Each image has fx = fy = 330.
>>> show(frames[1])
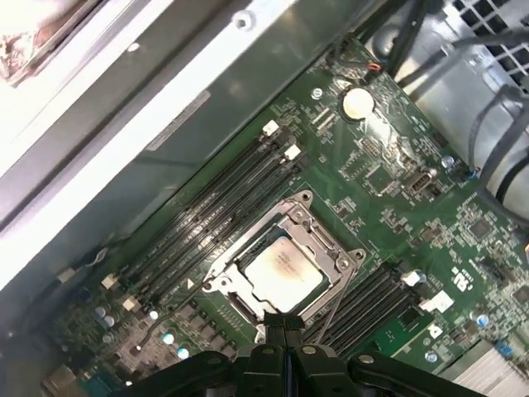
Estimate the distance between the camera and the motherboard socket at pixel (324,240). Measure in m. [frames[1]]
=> 0.227 m
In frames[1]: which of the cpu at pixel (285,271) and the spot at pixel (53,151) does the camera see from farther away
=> the cpu at pixel (285,271)
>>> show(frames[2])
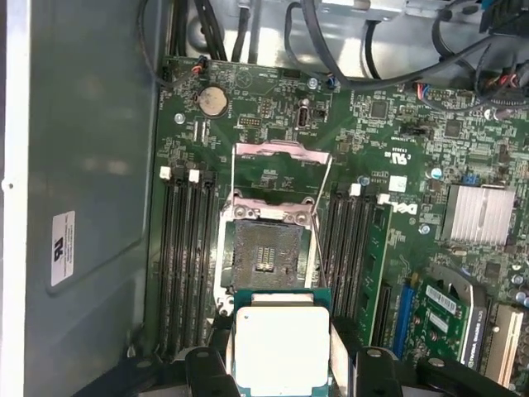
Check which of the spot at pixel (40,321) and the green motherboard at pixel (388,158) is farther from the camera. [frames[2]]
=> the green motherboard at pixel (388,158)
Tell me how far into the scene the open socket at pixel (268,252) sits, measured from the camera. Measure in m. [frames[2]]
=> 0.253 m
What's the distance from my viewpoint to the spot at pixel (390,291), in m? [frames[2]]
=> 0.253 m
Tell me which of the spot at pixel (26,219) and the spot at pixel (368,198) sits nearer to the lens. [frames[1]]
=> the spot at pixel (26,219)
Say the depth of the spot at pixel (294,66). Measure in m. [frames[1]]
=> 0.193 m
